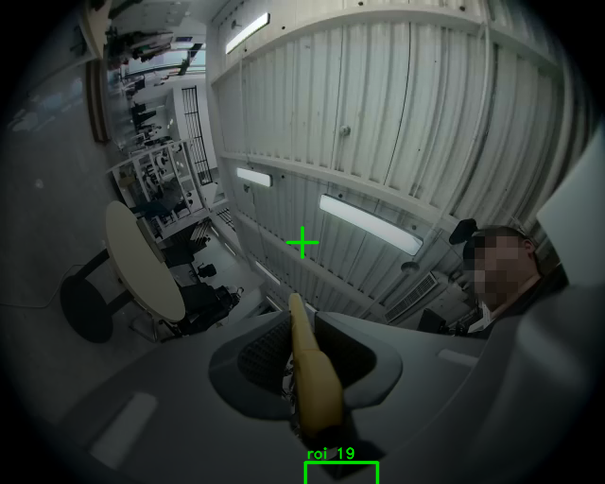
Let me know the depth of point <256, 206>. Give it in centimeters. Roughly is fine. approximately 369 cm
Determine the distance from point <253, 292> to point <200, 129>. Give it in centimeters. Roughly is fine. approximately 927 cm
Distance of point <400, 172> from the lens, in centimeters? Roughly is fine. approximately 125 cm
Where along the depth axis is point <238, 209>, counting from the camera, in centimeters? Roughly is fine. approximately 461 cm
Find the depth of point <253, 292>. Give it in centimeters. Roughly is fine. approximately 614 cm
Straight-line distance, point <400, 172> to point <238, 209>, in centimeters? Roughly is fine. approximately 465 cm
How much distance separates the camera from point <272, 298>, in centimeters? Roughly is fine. approximately 658 cm
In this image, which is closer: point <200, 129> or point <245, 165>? point <245, 165>
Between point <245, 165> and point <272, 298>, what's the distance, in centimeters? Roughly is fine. approximately 577 cm
